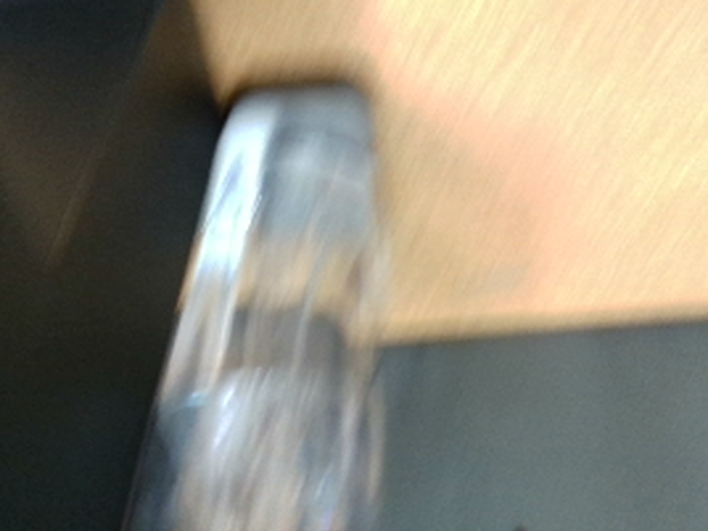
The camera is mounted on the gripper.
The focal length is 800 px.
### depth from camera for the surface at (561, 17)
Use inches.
15.4 inches

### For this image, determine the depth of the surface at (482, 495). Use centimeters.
48.8 centimeters

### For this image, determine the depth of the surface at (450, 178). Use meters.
0.465 meters

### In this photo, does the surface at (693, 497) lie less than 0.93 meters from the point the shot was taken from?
yes

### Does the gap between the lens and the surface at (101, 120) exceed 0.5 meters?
no

